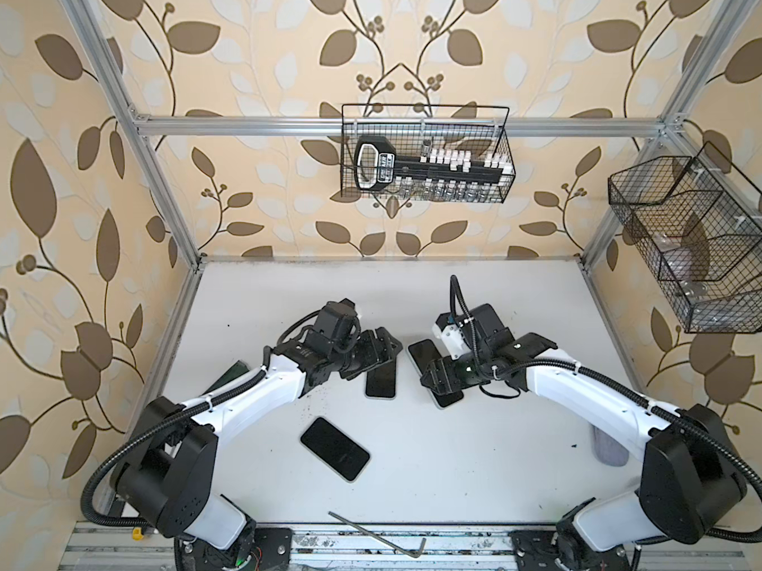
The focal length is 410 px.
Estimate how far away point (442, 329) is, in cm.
79.6
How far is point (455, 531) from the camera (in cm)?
77.9
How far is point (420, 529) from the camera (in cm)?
78.0
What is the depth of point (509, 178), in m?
0.85
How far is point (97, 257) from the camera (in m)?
0.84
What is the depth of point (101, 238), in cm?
84.3
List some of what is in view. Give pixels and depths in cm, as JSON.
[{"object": "black socket holder tool", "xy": [440, 174], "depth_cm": 84.6}, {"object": "black phone tilted front", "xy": [339, 450], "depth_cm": 86.9}]
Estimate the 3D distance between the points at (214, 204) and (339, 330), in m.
0.65
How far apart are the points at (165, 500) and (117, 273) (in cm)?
63.8
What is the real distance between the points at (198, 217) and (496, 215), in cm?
82.7
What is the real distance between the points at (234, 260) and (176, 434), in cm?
82.8
